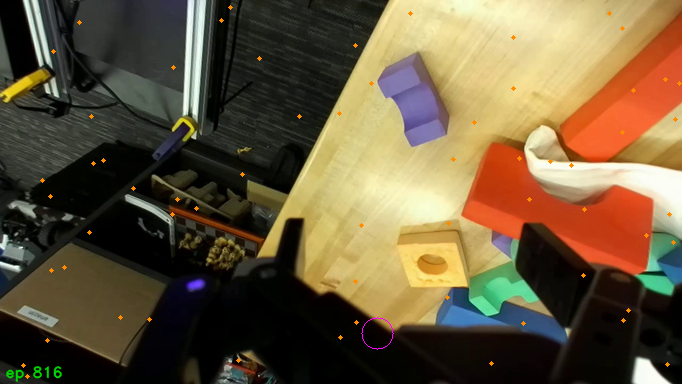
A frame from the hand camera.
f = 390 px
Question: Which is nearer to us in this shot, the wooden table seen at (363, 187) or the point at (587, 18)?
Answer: The point at (587, 18)

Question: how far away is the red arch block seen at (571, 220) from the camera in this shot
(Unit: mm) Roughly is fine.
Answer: 349 millimetres

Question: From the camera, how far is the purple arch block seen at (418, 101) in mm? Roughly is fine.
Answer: 380 millimetres

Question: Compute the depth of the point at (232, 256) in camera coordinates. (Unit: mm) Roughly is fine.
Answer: 1449 millimetres

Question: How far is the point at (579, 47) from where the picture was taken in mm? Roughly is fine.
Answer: 334 millimetres

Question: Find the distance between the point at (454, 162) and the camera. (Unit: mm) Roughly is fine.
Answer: 430 millimetres

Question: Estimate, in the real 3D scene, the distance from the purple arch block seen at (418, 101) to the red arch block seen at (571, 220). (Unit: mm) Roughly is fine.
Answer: 176 millimetres

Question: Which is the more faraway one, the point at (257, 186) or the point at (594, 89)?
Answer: The point at (257, 186)

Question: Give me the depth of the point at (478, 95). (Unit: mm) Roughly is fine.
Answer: 381 millimetres

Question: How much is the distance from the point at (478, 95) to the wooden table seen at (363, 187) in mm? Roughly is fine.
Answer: 176 millimetres

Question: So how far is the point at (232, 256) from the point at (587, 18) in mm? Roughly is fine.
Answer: 1336 millimetres

